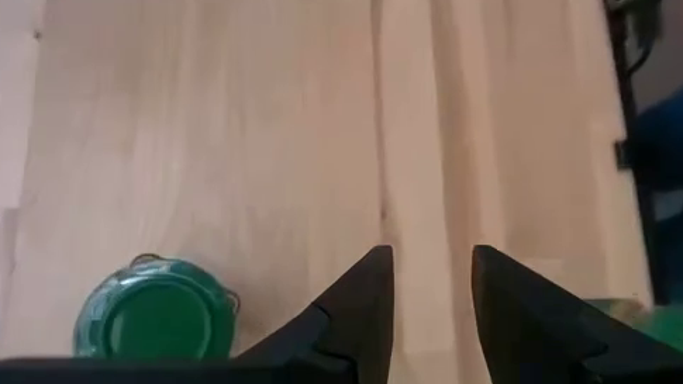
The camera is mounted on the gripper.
**Question:** What distance separates point (611, 11) from the camera?
**Answer:** 391 millimeters

**Question:** Where along the depth axis is point (282, 335), counting from the camera?
**Answer:** 65 millimeters

**Question:** Taking 200 millimeters as the threshold, is point (311, 231) beyond it from the camera? (yes/no)
**Answer:** yes

**Question:** If you stretched a string from point (311, 231) straight to point (42, 187), how long would it be?
**Answer:** 136 millimeters

**Question:** Find the distance between point (207, 51) and the camera.
**Answer:** 279 millimeters

